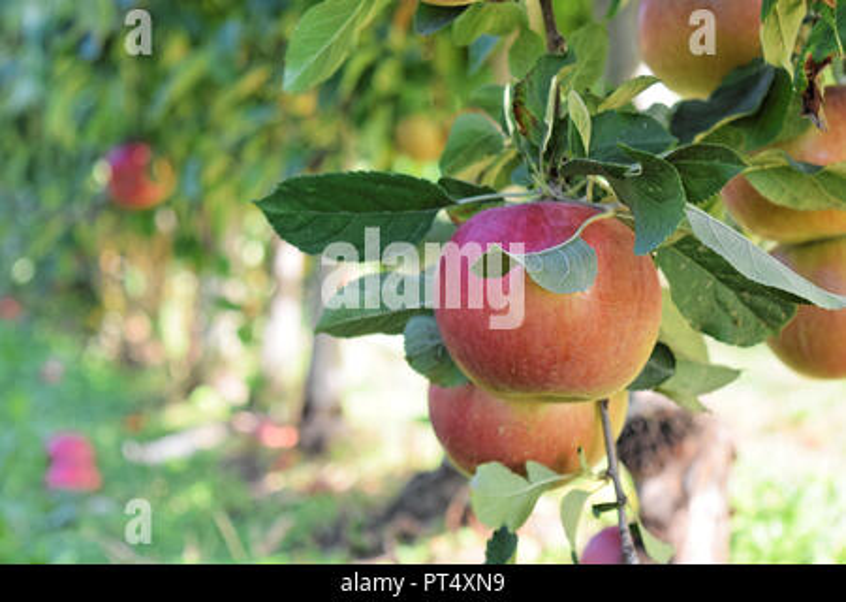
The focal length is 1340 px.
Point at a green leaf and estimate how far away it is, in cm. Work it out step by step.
Position in the image: (352, 209)
Edge pixels: (264, 213), (452, 202)
Apparent span = √((452 − 264)² + (213 − 202)²) = 188 px
Actual span ≈ 6.7 cm
Distance = focal length × actual span / apparent span = 1340 × 6.7 / 188 = 47.8 cm
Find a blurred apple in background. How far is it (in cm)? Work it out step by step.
Position in the image: (138, 177)
Edge pixels: (109, 153), (164, 200)
Apparent span = √((164 − 109)² + (200 − 153)²) = 72 px
Actual span ≈ 8.3 cm
Distance = focal length × actual span / apparent span = 1340 × 8.3 / 72 = 154.5 cm
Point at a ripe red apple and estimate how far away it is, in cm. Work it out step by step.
Position in the image: (549, 320)
Edge pixels: (437, 283), (657, 332)
Apparent span = √((657 − 437)² + (332 − 283)²) = 225 px
Actual span ≈ 7.6 cm
Distance = focal length × actual span / apparent span = 1340 × 7.6 / 225 = 45.3 cm
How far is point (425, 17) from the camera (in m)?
0.523
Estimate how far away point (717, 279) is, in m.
0.486
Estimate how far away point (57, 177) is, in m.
2.034
